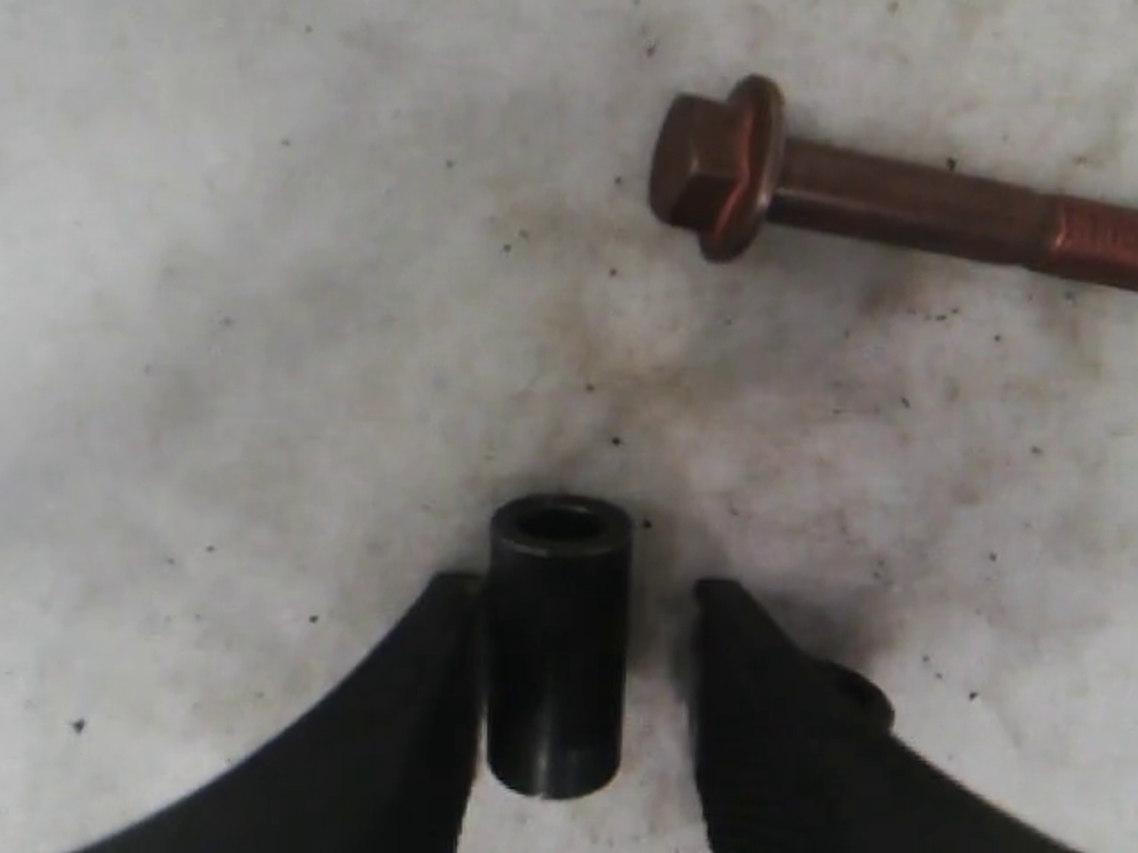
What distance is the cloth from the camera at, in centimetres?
10.7 centimeters
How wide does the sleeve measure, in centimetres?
1.7 centimeters
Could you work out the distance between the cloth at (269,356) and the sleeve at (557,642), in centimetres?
4.9 centimeters
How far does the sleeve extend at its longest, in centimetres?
3.7 centimeters
